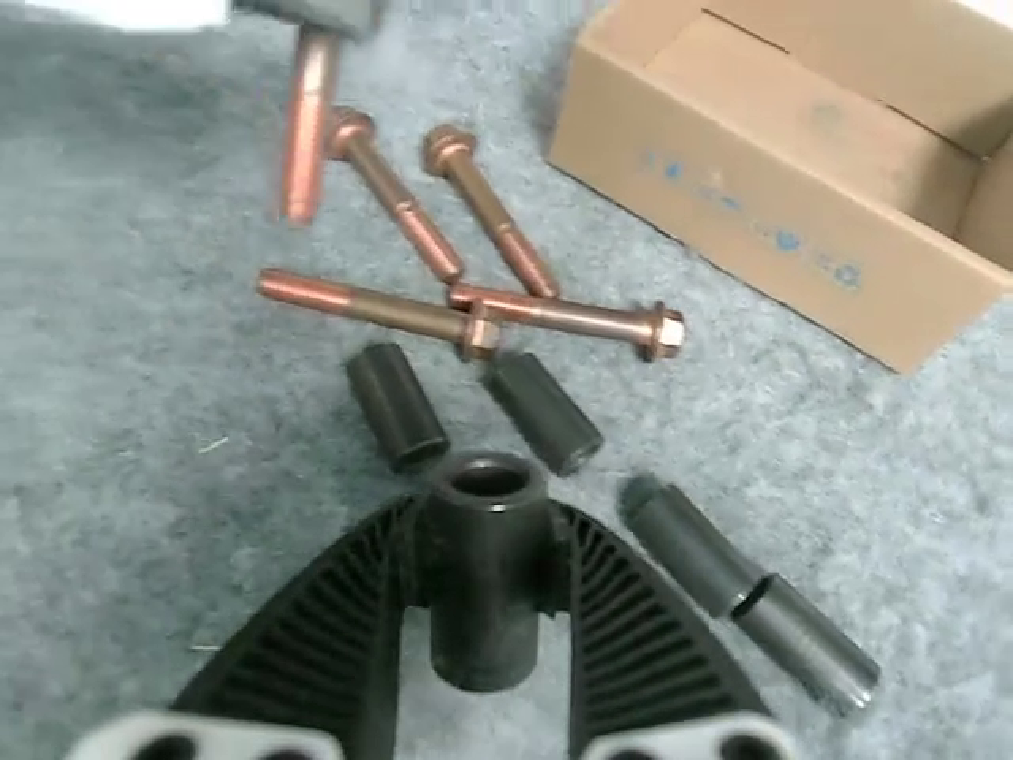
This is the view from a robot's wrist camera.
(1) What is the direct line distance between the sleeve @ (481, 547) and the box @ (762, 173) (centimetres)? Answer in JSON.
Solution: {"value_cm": 17.1}
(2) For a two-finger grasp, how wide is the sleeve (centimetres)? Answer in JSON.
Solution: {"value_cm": 2.4}
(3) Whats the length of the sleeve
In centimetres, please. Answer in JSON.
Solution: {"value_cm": 4.0}
